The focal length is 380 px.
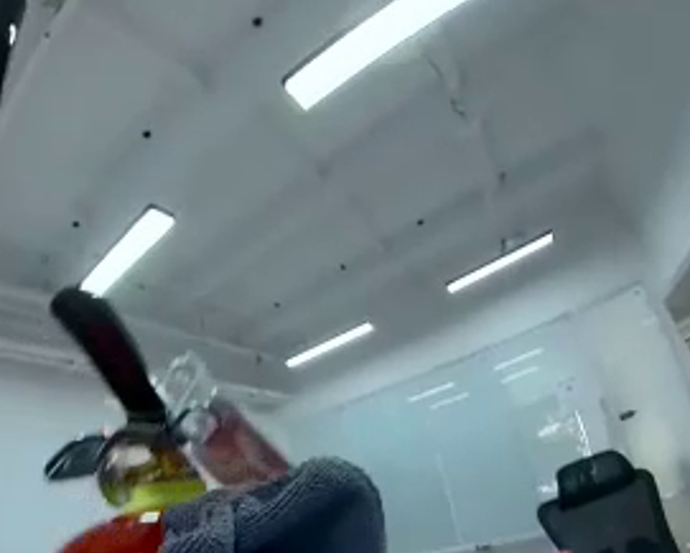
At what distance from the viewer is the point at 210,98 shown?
2.549 m

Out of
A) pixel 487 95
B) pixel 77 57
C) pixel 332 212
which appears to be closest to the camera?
pixel 77 57

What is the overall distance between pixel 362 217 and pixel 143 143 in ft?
7.758

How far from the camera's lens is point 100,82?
2.074 m

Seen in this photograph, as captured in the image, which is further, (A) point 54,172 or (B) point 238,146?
(B) point 238,146

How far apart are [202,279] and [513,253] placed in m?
3.233

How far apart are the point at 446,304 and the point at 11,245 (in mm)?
5134

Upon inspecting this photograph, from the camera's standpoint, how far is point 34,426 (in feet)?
8.287

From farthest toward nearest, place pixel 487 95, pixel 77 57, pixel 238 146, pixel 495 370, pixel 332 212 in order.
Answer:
pixel 495 370
pixel 332 212
pixel 487 95
pixel 238 146
pixel 77 57

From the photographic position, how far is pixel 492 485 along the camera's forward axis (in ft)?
13.901

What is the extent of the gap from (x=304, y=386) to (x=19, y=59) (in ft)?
17.770

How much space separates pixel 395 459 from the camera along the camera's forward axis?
4.814 meters

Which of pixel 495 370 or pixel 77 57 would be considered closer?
pixel 77 57

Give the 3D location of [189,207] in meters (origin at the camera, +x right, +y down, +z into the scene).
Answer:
(-1.312, -0.652, 3.256)

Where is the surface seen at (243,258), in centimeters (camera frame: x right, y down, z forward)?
(-106.8, -21.6, 412.1)

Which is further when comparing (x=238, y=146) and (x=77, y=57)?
(x=238, y=146)

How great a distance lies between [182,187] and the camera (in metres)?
3.040

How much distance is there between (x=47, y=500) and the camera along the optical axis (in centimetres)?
225.7

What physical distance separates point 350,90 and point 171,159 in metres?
1.428

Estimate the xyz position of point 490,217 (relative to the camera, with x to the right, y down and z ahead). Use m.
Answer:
(1.726, -0.715, 4.893)

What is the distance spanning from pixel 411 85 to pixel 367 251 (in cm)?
208.3

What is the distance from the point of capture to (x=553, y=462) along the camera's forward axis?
4111 millimetres

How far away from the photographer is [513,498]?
4.092m
